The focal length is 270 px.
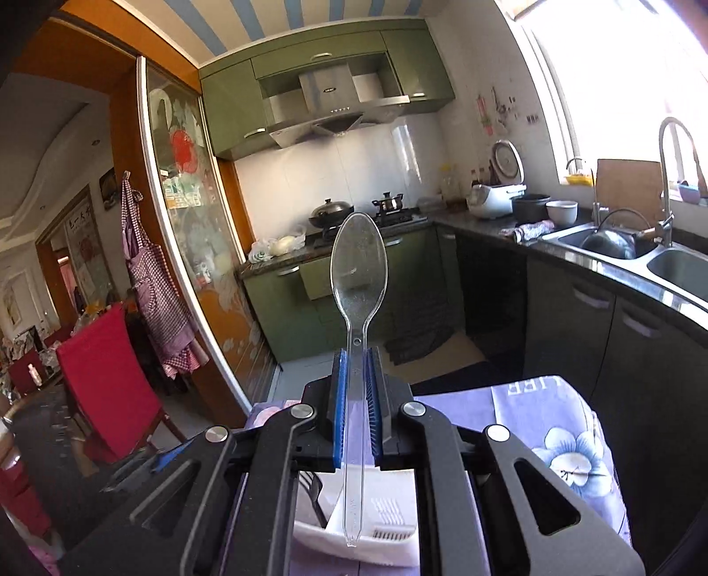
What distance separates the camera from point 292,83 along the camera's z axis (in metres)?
1.564

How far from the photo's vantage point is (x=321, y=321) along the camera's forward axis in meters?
1.774

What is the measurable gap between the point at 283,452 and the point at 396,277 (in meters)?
1.664

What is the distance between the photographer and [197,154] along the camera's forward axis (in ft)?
4.368

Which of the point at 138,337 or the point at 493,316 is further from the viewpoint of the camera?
the point at 138,337

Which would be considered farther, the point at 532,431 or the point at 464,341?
the point at 464,341

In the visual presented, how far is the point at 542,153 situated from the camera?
1.046 metres

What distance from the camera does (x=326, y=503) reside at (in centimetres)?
27.7

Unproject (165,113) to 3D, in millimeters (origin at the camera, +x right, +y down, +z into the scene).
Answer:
(-1010, -971, 971)

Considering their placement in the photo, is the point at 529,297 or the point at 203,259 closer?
the point at 529,297

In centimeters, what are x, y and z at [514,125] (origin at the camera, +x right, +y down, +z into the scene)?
(94.3, -96.8, 115.2)

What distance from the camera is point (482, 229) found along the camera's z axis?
108.9 centimetres

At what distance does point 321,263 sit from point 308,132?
996 millimetres

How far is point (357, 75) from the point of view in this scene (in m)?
1.705

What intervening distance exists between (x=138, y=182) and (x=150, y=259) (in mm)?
383

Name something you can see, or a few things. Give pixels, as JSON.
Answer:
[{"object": "sink", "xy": [680, 270]}, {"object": "clear plastic spoon", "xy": [359, 266]}, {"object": "holder", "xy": [385, 552]}, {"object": "red chair", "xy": [106, 377]}]

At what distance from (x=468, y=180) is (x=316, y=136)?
121.8 centimetres

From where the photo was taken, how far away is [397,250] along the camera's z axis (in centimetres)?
163.7
